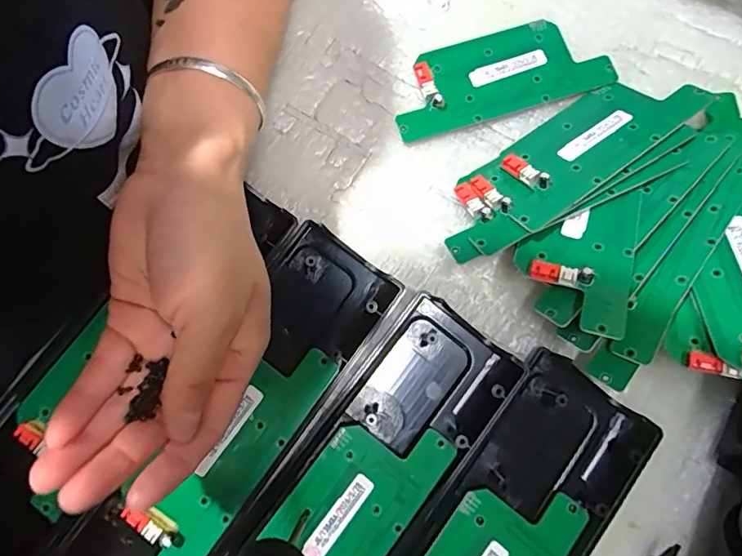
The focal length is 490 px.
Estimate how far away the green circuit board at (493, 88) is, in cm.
30.2
